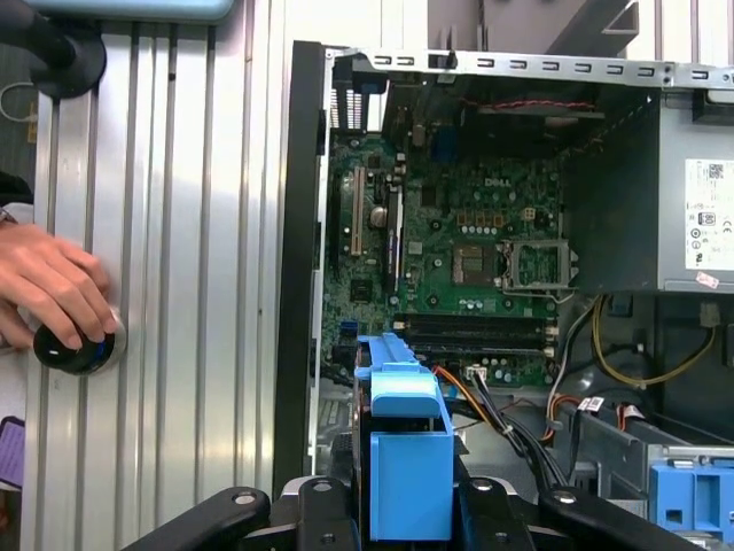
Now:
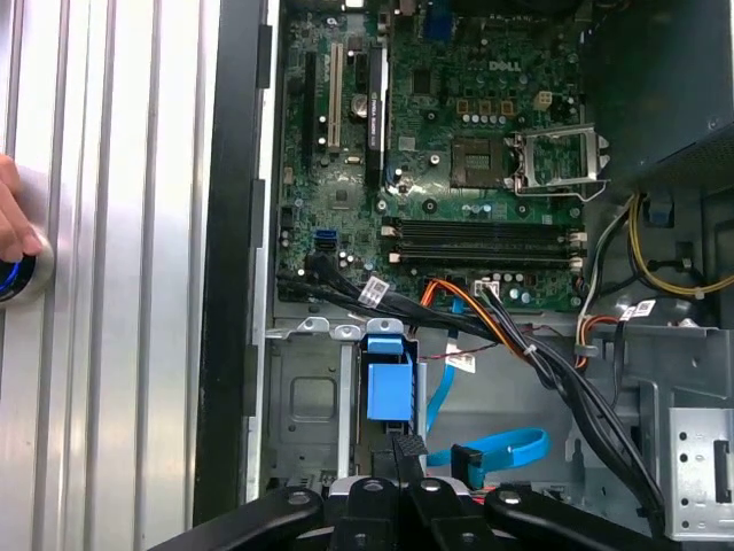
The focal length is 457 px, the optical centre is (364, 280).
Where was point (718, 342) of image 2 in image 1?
[638, 449]
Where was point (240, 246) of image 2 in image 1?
[299, 388]
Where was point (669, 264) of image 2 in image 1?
[626, 347]
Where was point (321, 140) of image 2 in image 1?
[346, 247]
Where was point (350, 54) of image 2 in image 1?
[370, 175]
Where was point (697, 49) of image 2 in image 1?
[638, 220]
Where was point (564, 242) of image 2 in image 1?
[541, 333]
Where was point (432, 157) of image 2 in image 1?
[436, 261]
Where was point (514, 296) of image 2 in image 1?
[498, 376]
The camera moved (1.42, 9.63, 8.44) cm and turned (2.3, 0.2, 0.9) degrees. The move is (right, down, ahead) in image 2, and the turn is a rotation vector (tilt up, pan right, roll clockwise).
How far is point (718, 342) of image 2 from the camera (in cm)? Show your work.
Same point in image 1: (638, 449)
Lens distortion: small
With the camera's turn undone = (638, 449) rotated by (-2.3, -0.2, -0.9) degrees = (643, 465)
Shift in y = 465 - 342 = 123 px
Pixels from centre = 465 - 280 = 185 px
Depth = (focal length * move down - pixels from centre * move ahead) / shift = (457 * 9.63 - 185 * 8.44) / 123 = (4400.91 - 1561.4) / 123 = 2839.51 / 123 = 23.1 cm
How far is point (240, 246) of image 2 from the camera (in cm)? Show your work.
Same point in image 1: (299, 388)
Lens distortion: small
With the camera's turn undone = (299, 388) rotated by (-2.3, -0.2, -0.9) degrees = (299, 409)
Shift in y = 409 - 246 = 163 px
Pixels from centre = 409 - 280 = 129 px
Depth = (focal length * move down - pixels from centre * move ahead) / shift = (457 * 9.63 - 129 * 8.44) / 163 = (4400.91 - 1088.76) / 163 = 3312.15 / 163 = 20.3 cm
